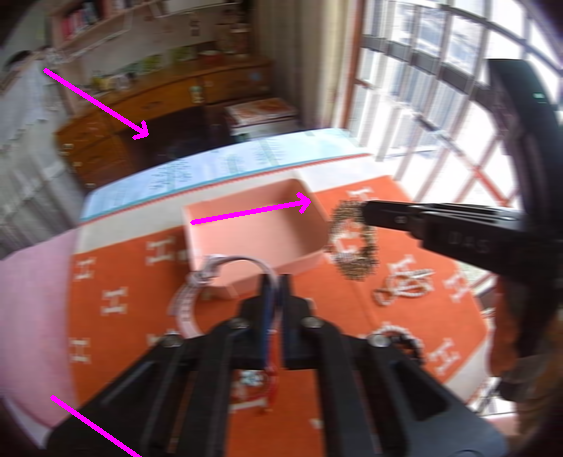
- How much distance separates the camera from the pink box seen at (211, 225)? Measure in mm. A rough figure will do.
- 322 millimeters
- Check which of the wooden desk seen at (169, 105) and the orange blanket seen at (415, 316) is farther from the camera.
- the wooden desk
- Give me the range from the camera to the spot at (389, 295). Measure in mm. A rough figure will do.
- 252 millimeters
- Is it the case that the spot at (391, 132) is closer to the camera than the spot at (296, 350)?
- nope
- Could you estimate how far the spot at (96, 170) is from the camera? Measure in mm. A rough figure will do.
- 870 millimeters
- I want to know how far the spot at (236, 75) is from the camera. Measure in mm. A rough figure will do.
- 815 millimeters
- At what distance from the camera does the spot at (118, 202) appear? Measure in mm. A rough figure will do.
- 363 millimeters
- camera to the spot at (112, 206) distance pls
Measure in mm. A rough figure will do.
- 355 millimeters
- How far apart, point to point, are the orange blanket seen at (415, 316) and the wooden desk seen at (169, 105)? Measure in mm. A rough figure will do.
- 1123 millimeters
